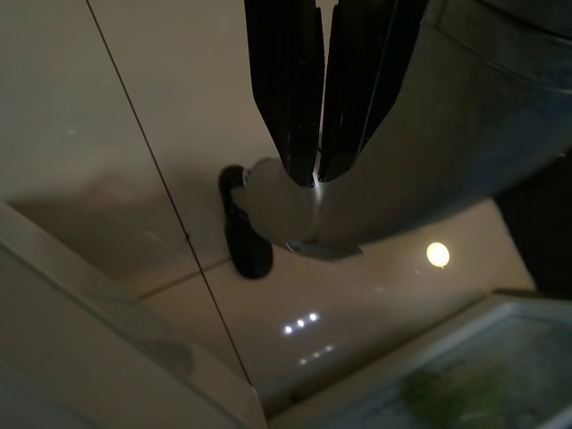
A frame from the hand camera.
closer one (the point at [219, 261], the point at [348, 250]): The point at [348, 250].
